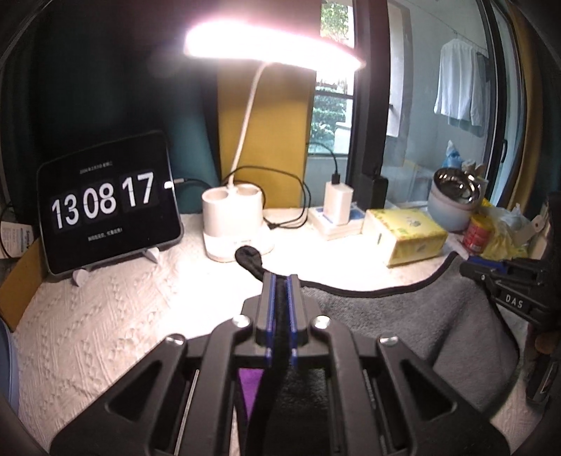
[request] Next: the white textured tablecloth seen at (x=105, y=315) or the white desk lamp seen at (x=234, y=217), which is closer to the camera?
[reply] white textured tablecloth
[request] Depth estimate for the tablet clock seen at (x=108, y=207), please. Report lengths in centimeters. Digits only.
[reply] 24.1
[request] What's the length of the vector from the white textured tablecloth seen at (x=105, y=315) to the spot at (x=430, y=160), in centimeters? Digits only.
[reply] 286.2
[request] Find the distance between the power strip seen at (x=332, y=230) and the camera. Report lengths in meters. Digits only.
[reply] 0.332
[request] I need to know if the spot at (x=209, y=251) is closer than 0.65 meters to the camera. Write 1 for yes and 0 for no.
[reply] 1
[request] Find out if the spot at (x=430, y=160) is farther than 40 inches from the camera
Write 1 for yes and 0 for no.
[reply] 1
